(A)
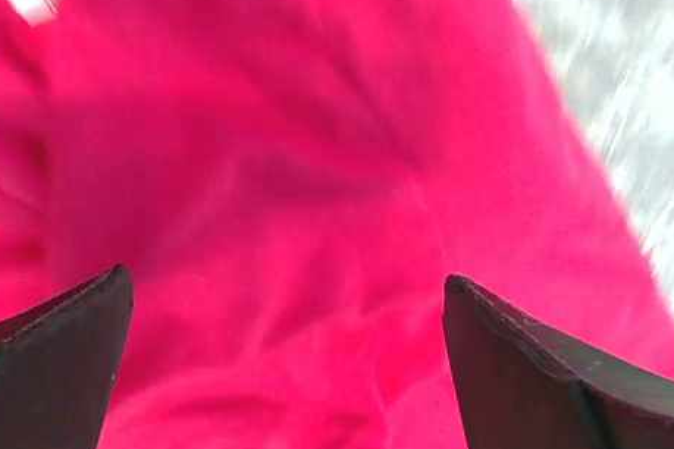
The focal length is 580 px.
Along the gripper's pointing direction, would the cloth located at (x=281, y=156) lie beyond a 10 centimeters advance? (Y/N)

N

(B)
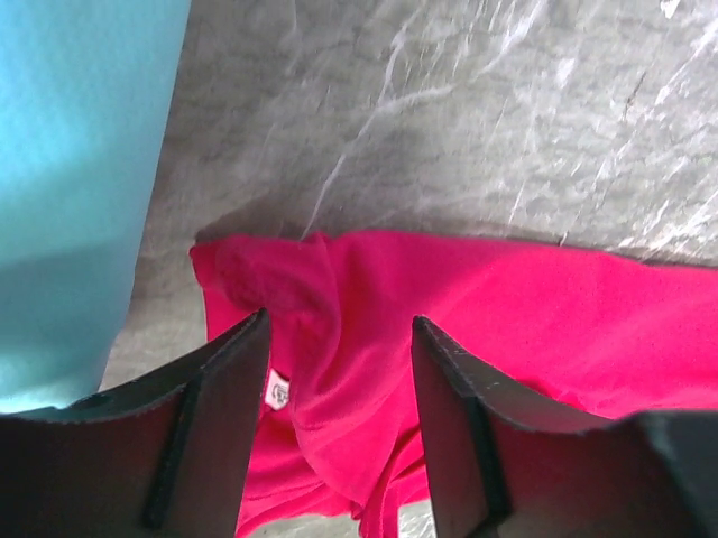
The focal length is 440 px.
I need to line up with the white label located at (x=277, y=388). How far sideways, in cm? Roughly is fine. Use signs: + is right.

-3

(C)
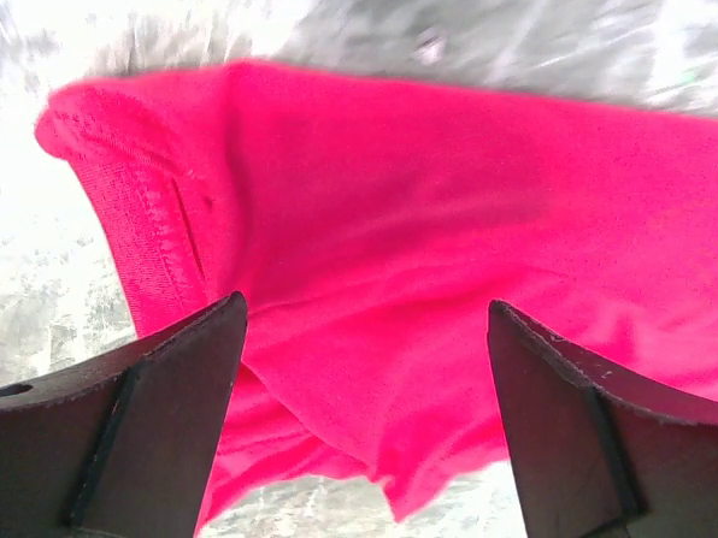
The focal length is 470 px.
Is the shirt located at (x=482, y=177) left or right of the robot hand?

right

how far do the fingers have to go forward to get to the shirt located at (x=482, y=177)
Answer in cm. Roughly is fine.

6

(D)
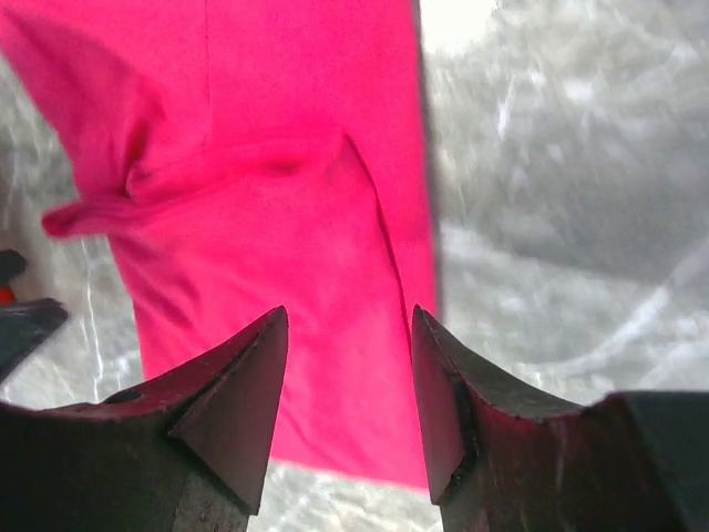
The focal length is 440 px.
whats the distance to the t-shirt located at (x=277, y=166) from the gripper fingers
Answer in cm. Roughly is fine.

7

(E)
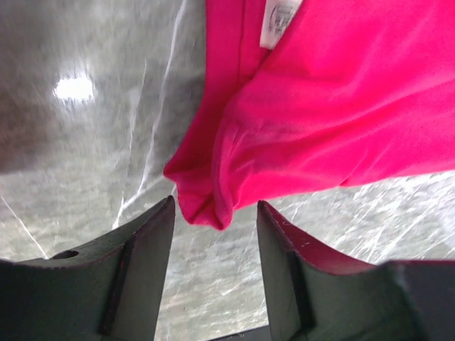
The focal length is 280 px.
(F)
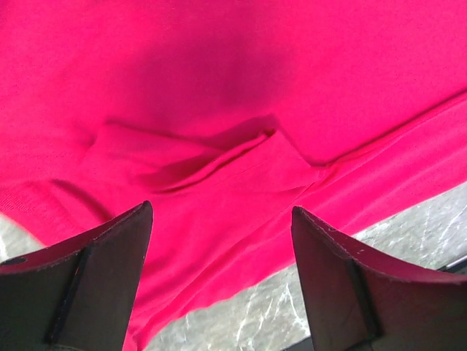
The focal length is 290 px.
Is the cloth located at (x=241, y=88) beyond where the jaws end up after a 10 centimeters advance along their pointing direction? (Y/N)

N

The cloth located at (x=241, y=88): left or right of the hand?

right

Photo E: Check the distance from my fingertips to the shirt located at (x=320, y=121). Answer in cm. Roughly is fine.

7

